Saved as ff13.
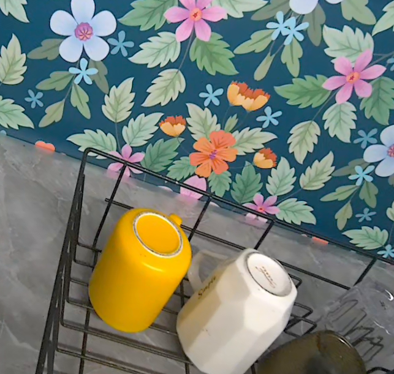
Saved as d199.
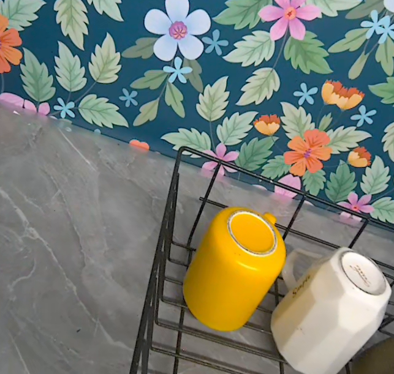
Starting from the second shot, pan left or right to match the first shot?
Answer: right
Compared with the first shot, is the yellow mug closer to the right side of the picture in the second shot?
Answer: yes
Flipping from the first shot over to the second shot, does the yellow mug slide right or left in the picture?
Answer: right
